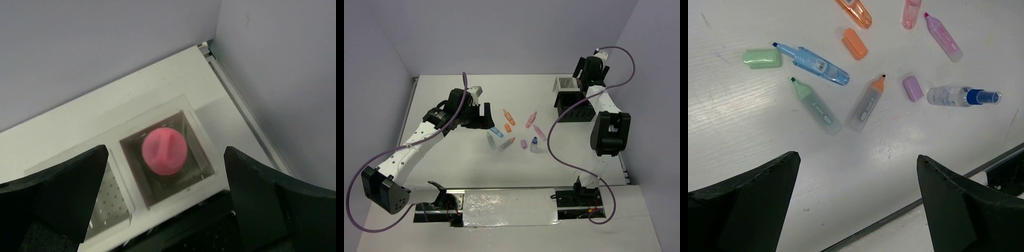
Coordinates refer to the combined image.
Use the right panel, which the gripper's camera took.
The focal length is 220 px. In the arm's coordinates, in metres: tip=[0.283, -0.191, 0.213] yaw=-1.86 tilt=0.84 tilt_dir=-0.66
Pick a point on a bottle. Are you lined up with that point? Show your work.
Bottle: pixel (962, 96)
Spot straight below the gripper: (813, 129)
Gap right in the picture ~ 0.204 m
Gap up in the picture ~ 0.051 m
Picture right, in the arm's axes = (cos(yaw), sin(yaw)) = (cos(-1.86), sin(-1.86)) = (-0.285, -0.958)
Picture up, in the arm's axes = (-sin(yaw), cos(yaw)) = (0.958, -0.285)
Move = gap right * picture right + gap up * picture up = 0.204 * (-0.285, -0.958) + 0.051 * (0.958, -0.285) = (-0.009, -0.210) m
Goal = tip + move = (0.283, -0.191) + (-0.009, -0.210) = (0.274, -0.401) m
Length of the move = sqrt((-0.009)**2 + (-0.210)**2) = 0.210 m
Lined up (within 0.02 m)? 0.210 >= 0.02, so no
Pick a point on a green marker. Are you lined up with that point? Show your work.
Green marker: pixel (816, 106)
Spot straight below the gripper: (813, 129)
Gap right in the picture ~ 0.003 m
Gap up in the picture ~ 0.035 m
Picture right, in the arm's axes = (cos(yaw), sin(yaw)) = (cos(-1.86), sin(-1.86)) = (-0.285, -0.958)
Picture up, in the arm's axes = (-sin(yaw), cos(yaw)) = (0.958, -0.285)
Move = gap right * picture right + gap up * picture up = 0.003 * (-0.285, -0.958) + 0.035 * (0.958, -0.285) = (0.033, -0.013) m
Goal = tip + move = (0.283, -0.191) + (0.033, -0.013) = (0.316, -0.204) m
Length of the move = sqrt(0.033**2 + (-0.013)**2) = 0.035 m
Lined up (within 0.02 m)? 0.035 >= 0.02, so no
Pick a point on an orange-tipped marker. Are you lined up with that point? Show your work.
Orange-tipped marker: pixel (866, 103)
Spot straight below the gripper: (813, 129)
Gap right in the picture ~ 0.081 m
Gap up in the picture ~ 0.042 m
Picture right, in the arm's axes = (cos(yaw), sin(yaw)) = (cos(-1.86), sin(-1.86)) = (-0.285, -0.958)
Picture up, in the arm's axes = (-sin(yaw), cos(yaw)) = (0.958, -0.285)
Move = gap right * picture right + gap up * picture up = 0.081 * (-0.285, -0.958) + 0.042 * (0.958, -0.285) = (0.017, -0.090) m
Goal = tip + move = (0.283, -0.191) + (0.017, -0.090) = (0.300, -0.281) m
Length of the move = sqrt(0.017**2 + (-0.090)**2) = 0.092 m
Lined up (within 0.02 m)? 0.092 >= 0.02, so no
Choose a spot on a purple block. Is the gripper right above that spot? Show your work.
Purple block: pixel (912, 88)
Spot straight below the gripper: (813, 129)
Gap right in the picture ~ 0.162 m
Gap up in the picture ~ 0.067 m
Picture right, in the arm's axes = (cos(yaw), sin(yaw)) = (cos(-1.86), sin(-1.86)) = (-0.285, -0.958)
Picture up, in the arm's axes = (-sin(yaw), cos(yaw)) = (0.958, -0.285)
Move = gap right * picture right + gap up * picture up = 0.162 * (-0.285, -0.958) + 0.067 * (0.958, -0.285) = (0.018, -0.174) m
Goal = tip + move = (0.283, -0.191) + (0.018, -0.174) = (0.301, -0.365) m
Length of the move = sqrt(0.018**2 + (-0.174)**2) = 0.175 m
Lined up (within 0.02 m)? 0.175 >= 0.02, so no
